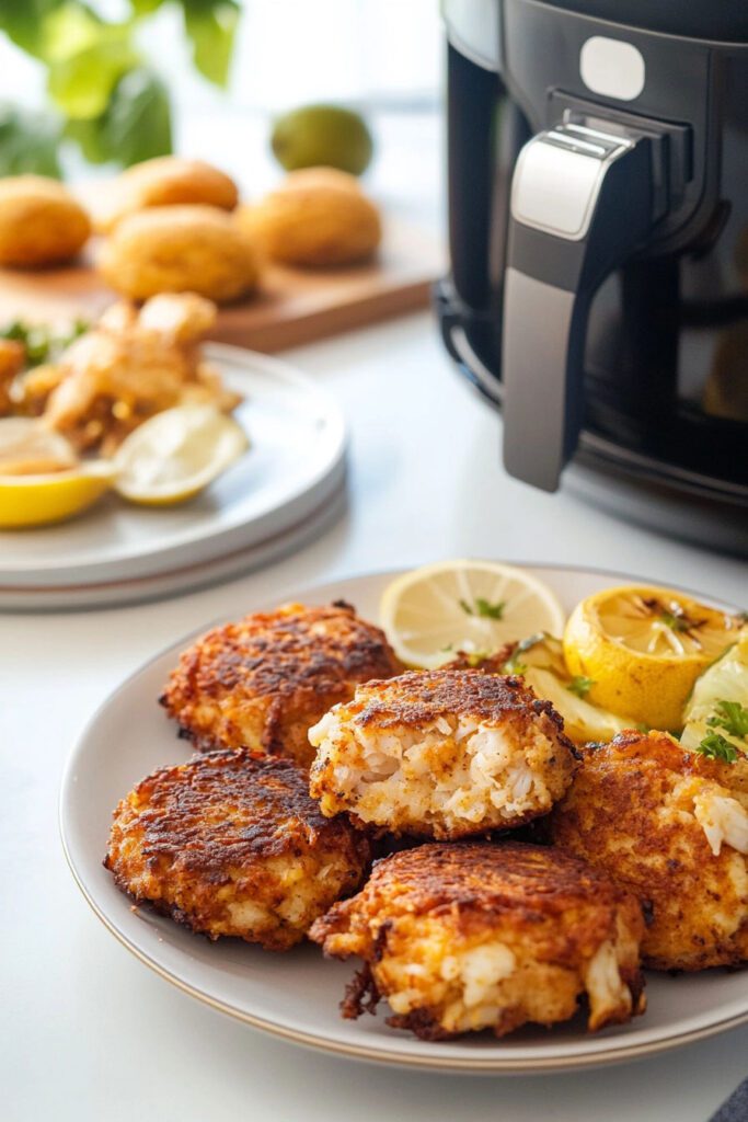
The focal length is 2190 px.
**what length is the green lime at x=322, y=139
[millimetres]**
56

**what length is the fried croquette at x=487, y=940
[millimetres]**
83

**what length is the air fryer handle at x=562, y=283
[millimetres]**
114

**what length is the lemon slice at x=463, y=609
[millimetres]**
59

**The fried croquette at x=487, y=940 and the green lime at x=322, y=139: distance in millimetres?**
734

